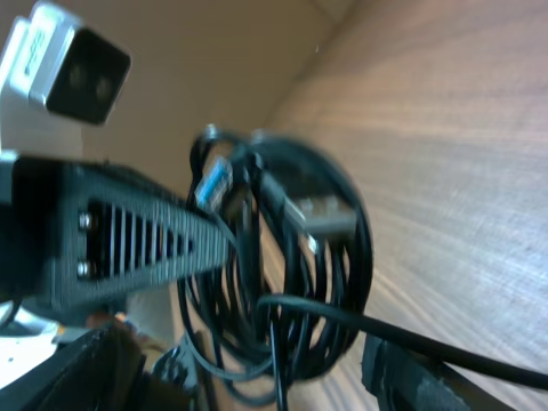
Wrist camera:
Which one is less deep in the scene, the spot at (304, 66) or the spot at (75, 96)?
spot at (75, 96)

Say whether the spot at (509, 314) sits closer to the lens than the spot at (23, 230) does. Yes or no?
no

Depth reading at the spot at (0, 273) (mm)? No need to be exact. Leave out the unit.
137

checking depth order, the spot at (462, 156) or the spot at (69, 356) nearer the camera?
spot at (69, 356)

